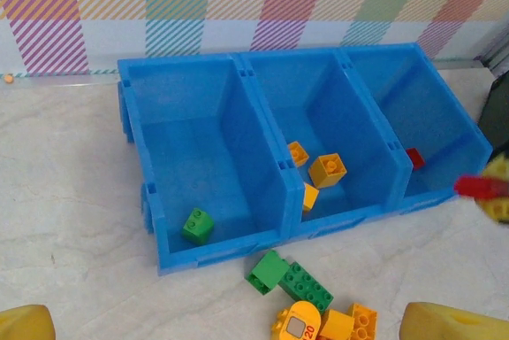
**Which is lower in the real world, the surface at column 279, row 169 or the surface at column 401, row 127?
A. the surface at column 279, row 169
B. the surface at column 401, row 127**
B.

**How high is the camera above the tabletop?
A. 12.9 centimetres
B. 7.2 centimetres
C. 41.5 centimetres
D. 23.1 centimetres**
C.

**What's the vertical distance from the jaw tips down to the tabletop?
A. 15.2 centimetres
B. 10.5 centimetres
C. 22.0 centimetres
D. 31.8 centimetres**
D.

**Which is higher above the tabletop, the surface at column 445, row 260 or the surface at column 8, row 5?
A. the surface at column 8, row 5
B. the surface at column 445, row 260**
A.

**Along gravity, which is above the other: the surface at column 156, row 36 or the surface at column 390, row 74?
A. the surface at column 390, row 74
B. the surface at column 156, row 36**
A.

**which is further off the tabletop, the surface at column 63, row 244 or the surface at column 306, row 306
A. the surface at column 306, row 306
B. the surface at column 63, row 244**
A.

